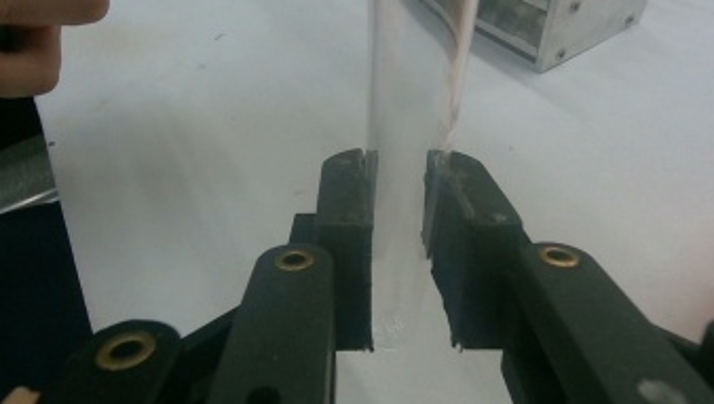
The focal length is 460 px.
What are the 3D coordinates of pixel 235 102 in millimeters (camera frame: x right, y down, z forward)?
(-75, -62, 286)

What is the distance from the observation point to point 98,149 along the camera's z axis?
0.875 feet

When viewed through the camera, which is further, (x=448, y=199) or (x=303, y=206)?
(x=303, y=206)

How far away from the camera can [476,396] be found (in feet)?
0.52

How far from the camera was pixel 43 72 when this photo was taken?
0.20 meters

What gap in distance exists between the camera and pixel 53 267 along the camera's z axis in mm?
261

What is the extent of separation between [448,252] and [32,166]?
4.759ft

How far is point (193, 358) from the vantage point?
6.5 cm

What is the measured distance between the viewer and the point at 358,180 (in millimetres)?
87

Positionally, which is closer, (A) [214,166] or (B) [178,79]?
(A) [214,166]

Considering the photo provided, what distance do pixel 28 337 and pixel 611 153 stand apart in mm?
309

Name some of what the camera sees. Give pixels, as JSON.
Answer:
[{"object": "clear glass test tube", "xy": [415, 100]}]

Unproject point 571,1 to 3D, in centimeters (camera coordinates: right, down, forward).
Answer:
(12.2, -11.4, 25.6)

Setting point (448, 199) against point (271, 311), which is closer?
point (271, 311)

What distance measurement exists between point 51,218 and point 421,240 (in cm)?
28.7

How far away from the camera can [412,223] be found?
0.08 m

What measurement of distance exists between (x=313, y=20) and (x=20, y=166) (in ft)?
4.06

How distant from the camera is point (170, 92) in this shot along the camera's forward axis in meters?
0.30
